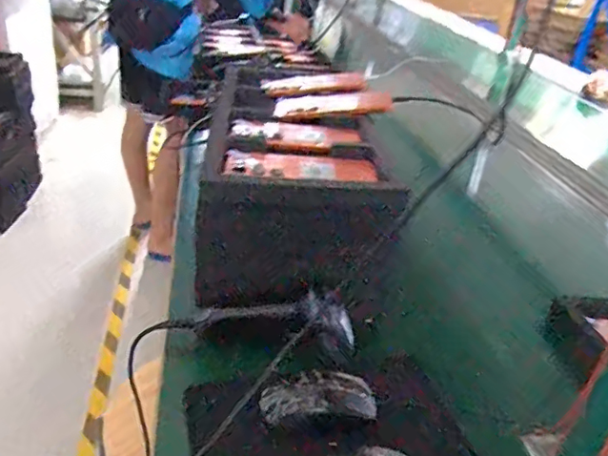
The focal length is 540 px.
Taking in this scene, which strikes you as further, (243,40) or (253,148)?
(243,40)

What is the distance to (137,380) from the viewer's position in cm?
58.1

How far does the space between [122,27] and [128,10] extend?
1.95 inches

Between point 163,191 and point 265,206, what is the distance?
1.489 meters

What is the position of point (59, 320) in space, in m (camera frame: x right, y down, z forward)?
(-0.741, 0.279, 1.640)

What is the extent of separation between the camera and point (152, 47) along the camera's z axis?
1644 millimetres

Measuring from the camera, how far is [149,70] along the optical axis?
168.7 cm

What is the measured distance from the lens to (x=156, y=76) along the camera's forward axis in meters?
1.703

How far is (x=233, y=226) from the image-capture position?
1.899ft

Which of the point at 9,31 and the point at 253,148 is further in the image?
the point at 9,31

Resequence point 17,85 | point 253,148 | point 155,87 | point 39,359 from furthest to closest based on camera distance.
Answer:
point 17,85, point 155,87, point 39,359, point 253,148

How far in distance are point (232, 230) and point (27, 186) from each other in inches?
73.92

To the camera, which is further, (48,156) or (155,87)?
(48,156)

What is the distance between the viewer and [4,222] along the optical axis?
6.310 feet

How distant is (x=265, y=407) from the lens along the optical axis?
504 mm

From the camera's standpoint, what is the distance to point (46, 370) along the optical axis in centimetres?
148.8

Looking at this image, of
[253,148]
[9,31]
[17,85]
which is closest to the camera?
[253,148]

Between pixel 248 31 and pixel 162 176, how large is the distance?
24.02 inches

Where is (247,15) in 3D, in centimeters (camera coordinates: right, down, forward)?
(-20.3, -76.0, 194.2)

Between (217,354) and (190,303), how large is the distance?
0.064 metres

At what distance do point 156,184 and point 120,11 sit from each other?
2.005ft

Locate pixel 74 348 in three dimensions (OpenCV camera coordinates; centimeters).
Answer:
(-65.7, 34.6, 155.3)

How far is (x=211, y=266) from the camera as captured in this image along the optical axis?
23.11 inches
